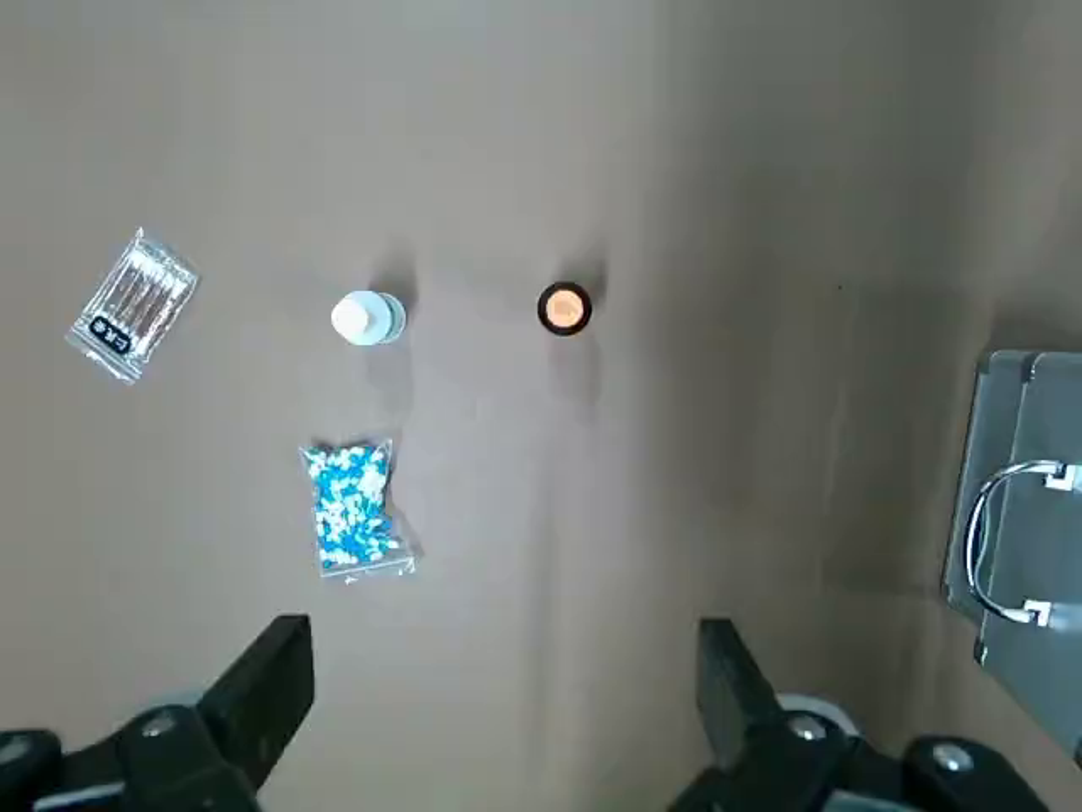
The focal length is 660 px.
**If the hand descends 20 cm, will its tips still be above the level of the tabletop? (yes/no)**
Yes

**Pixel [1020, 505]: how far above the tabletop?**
About 15.0 cm

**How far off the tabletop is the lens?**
About 61.4 cm

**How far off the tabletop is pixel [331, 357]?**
About 0.0 cm

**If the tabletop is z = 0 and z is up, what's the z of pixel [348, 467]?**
About 1.7 cm

